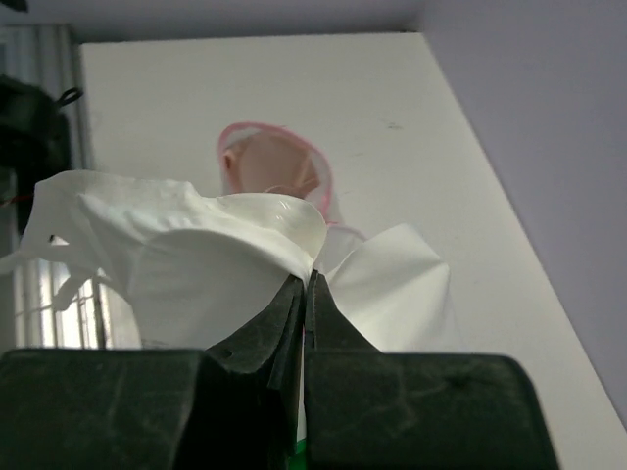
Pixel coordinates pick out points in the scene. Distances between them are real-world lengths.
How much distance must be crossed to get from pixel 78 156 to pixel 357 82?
1.692 ft

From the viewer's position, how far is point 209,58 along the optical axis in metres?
0.718

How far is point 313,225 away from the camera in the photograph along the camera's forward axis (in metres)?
0.155

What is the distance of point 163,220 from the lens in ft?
0.569

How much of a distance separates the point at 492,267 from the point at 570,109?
0.276m

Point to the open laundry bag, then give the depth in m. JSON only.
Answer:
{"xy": [260, 125], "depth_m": 0.498}

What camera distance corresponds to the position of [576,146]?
58.4 centimetres

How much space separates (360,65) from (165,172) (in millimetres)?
454

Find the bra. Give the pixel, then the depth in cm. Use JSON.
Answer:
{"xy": [271, 167], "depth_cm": 55.9}

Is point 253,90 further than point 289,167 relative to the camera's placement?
Yes

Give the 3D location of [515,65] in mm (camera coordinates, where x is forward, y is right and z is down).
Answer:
(659, 337, -291)

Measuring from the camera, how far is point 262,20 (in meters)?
0.780

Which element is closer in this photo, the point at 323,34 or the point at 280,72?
the point at 280,72

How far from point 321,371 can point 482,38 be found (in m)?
0.838

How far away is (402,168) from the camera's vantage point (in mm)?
707

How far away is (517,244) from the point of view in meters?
0.694

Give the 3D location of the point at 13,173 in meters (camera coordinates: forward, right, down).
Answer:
(0.545, -0.441, -0.085)

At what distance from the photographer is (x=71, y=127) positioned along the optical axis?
60.0cm

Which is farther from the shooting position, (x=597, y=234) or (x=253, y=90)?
(x=253, y=90)
